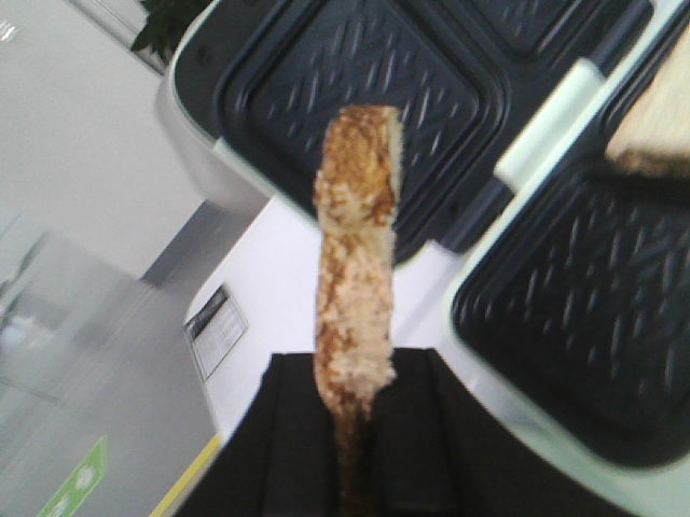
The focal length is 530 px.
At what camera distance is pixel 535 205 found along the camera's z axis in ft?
0.97

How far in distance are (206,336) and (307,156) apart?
406mm

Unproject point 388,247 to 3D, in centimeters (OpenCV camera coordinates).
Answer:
(0.9, 0.0, 10.5)

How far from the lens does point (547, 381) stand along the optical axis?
0.765 feet

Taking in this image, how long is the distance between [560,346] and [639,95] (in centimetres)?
14.5

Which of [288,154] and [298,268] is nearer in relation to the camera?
[288,154]

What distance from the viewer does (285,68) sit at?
25.8 cm

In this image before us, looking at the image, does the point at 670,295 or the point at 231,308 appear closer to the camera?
the point at 670,295

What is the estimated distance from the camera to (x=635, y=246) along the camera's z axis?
0.803 feet

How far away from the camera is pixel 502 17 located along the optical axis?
0.939 ft

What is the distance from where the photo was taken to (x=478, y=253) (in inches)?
11.90

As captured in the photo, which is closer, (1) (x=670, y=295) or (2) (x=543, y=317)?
(1) (x=670, y=295)

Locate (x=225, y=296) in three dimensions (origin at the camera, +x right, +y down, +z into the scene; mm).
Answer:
(-141, 61, 642)

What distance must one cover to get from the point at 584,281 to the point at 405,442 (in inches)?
7.70

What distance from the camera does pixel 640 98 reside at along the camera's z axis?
27.1 cm

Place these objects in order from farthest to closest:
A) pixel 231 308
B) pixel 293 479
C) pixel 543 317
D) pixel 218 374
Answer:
pixel 231 308 → pixel 218 374 → pixel 543 317 → pixel 293 479

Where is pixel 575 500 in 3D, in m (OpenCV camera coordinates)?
(0.030, 0.033, 0.070)

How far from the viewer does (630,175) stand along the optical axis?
26.5 cm

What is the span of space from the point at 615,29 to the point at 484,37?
81mm

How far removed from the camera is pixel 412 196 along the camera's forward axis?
29.7cm

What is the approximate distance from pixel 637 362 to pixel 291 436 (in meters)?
0.18

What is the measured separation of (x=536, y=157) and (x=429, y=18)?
0.10m

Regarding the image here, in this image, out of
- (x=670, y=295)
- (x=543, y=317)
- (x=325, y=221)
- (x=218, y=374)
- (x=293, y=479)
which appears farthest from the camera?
(x=218, y=374)
